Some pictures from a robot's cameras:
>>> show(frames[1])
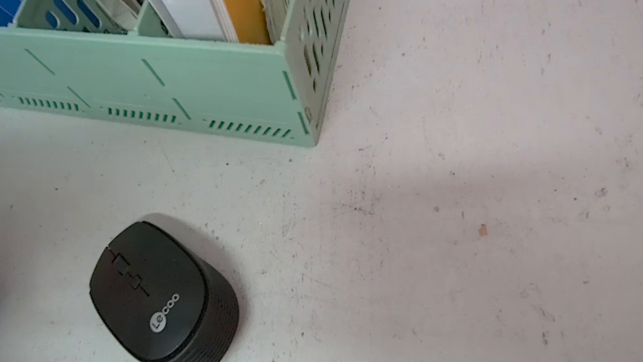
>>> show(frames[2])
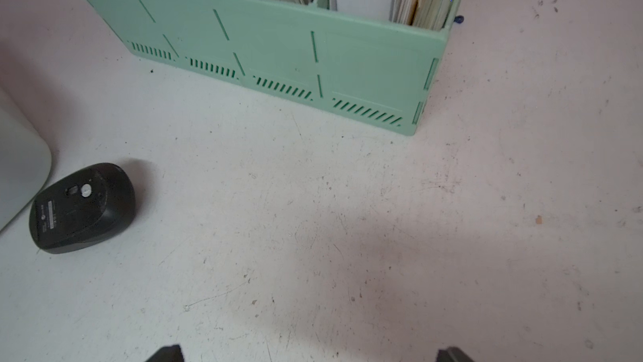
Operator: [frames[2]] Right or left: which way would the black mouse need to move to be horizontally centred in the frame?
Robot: right
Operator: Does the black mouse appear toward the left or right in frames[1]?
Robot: left
